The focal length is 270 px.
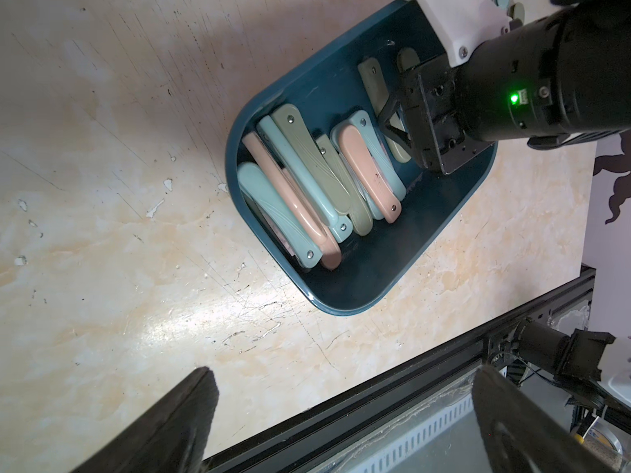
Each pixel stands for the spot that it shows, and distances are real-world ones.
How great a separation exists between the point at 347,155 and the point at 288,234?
0.081 m

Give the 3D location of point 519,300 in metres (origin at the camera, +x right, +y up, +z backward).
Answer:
(0.355, -0.103, -0.447)

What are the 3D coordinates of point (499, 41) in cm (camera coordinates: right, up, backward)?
(10.3, 10.2, -14.3)

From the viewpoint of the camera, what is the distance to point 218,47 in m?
0.200

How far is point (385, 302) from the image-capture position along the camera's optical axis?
1.012 feet

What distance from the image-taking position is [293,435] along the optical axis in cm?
28.0

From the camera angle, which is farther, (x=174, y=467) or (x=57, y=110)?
(x=57, y=110)

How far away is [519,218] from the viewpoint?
1.330 feet

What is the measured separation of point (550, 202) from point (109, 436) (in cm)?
63.0

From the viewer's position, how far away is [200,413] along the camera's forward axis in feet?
0.327

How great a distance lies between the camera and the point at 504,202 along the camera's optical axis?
38.0 cm

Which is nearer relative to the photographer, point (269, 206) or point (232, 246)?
point (269, 206)

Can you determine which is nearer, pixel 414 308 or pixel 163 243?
pixel 163 243

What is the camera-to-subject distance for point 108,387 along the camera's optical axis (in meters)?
0.207

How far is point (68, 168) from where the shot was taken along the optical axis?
17.9 cm

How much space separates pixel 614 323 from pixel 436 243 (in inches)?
24.27

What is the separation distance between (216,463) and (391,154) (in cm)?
31.2

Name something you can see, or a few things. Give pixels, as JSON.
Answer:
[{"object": "storage box", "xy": [412, 236]}]
